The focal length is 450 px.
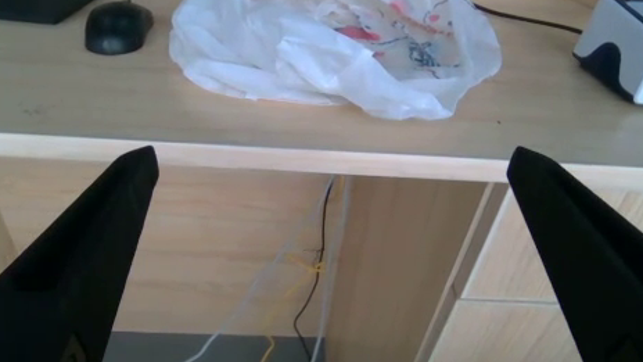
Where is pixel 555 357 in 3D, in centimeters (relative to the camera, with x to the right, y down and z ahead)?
(24.2, 18.3, 48.6)

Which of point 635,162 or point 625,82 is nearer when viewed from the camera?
point 635,162

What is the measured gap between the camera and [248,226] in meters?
1.02

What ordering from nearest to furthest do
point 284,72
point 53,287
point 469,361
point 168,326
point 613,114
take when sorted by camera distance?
1. point 53,287
2. point 284,72
3. point 613,114
4. point 469,361
5. point 168,326

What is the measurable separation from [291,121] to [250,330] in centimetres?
99.7

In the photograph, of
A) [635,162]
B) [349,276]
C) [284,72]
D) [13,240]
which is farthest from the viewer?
[13,240]

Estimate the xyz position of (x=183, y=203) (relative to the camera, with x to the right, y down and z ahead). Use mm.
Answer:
(-296, 48, 970)

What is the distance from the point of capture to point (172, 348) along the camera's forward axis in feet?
3.92

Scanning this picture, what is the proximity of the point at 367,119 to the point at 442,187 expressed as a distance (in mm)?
144

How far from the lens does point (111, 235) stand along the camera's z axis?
3.80 inches

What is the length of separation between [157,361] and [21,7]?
968 mm

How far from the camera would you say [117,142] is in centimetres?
30.1

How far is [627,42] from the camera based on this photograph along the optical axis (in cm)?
42.6

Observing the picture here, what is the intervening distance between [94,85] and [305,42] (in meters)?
0.18

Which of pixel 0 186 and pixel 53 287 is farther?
pixel 0 186

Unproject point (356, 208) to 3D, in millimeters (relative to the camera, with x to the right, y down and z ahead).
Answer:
(63, 51, 843)

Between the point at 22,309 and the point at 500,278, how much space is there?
0.40m

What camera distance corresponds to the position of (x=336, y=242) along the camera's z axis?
1.00 metres

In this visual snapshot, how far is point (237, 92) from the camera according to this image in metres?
0.36

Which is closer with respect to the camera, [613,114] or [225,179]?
[613,114]

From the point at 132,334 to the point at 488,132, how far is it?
1167mm

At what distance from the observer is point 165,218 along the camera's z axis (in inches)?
39.20

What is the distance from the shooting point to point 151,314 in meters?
1.21
